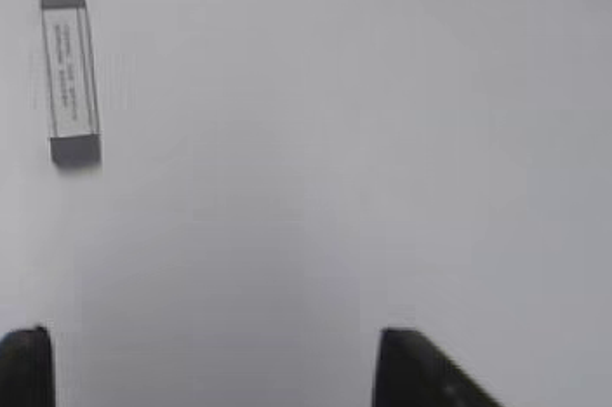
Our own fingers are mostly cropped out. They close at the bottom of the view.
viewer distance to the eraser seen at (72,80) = 262 mm
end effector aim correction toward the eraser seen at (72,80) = left 42 mm and up 5 mm
